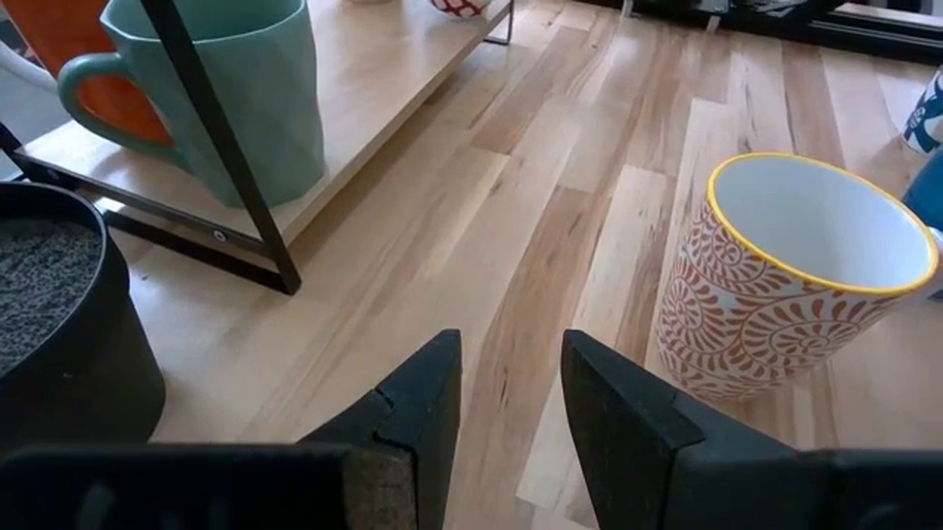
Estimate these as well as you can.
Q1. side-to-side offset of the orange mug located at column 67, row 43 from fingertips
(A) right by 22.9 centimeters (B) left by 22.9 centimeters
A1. B

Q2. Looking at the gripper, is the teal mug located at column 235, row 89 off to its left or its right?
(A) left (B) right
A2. A

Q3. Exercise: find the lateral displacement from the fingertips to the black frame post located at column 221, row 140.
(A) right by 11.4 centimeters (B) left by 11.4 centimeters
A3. B

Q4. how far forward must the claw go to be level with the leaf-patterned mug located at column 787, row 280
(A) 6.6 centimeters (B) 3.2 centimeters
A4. A

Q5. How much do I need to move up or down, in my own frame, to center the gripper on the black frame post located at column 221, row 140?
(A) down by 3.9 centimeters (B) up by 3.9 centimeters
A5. B

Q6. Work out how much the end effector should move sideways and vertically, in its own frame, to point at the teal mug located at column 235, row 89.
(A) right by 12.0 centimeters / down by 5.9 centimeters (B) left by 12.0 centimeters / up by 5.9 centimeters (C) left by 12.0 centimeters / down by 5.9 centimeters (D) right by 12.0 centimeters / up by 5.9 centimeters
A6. B

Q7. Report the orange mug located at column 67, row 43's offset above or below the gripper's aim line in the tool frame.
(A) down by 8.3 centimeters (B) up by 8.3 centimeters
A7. B

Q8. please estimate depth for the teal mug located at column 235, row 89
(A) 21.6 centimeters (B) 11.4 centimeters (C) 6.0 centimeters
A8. A

